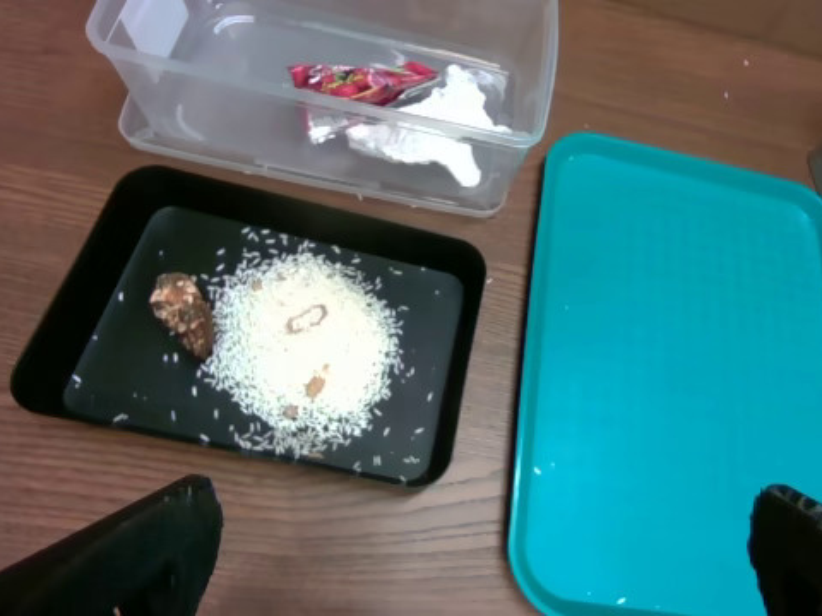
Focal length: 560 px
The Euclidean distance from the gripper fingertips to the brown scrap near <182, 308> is 351 mm.
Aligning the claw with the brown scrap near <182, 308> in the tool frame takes 208 mm to the left and 93 mm down.
